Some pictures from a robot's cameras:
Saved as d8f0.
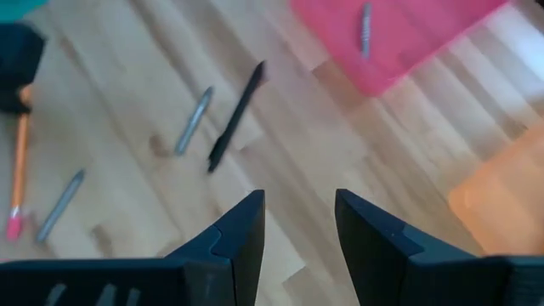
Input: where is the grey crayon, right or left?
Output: left
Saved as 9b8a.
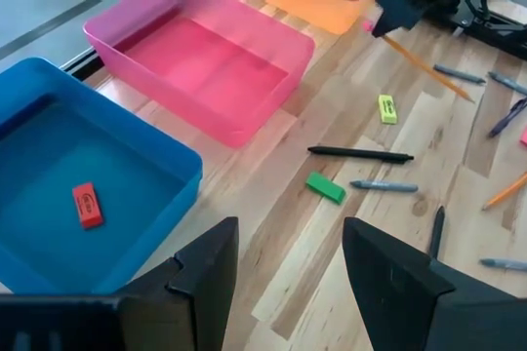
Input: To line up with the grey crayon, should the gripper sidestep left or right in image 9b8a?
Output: right
